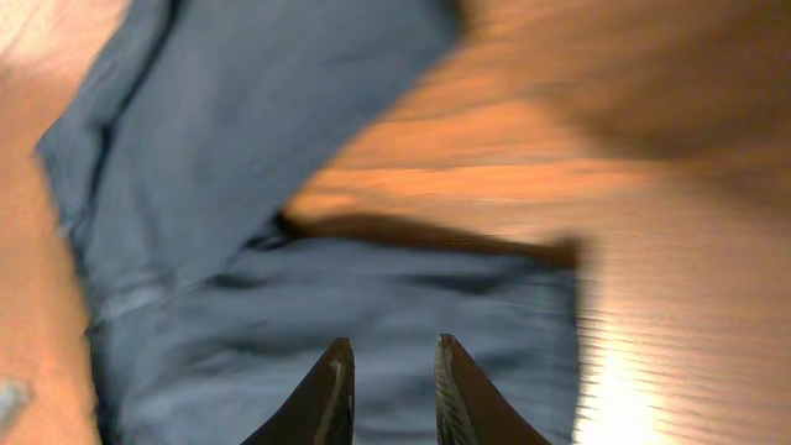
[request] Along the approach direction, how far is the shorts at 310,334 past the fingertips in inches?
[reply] Around 5.0 inches forward.
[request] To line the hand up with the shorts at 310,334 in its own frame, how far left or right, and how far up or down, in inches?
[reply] Move the gripper 2.0 inches left and 3.9 inches down.
